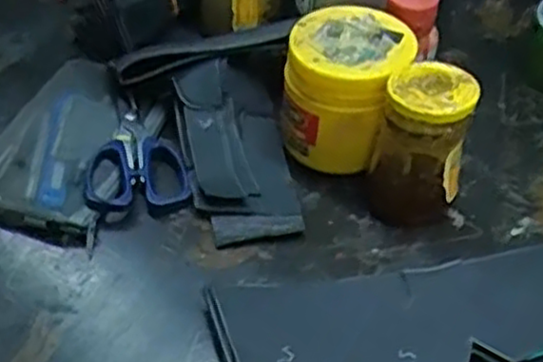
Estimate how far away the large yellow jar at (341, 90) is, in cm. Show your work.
Opposite edges: (349, 5), (349, 175)
True size ≈ 13.2 cm
Apparent size = 175 - 5 = 170 px
Focal length ≈ 730 px
Depth = focal length × true size / apparent size = 730 × 13.2 / 170 = 56.7 cm
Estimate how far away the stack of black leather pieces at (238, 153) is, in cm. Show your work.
Opposite edges: (208, 60), (257, 241)
True size ≈ 14.8 cm
Apparent size = √((257 - 208)² + (241 - 60)²) = 188 px
Depth = focal length × true size / apparent size = 730 × 14.8 / 188 = 57.5 cm
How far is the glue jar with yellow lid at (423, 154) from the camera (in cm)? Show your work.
Opposite edges: (439, 61), (399, 227)
True size ≈ 12.3 cm
Apparent size = √((439 - 399)² + (227 - 61)²) = 171 px
Depth = focal length × true size / apparent size = 730 × 12.3 / 171 = 52.5 cm
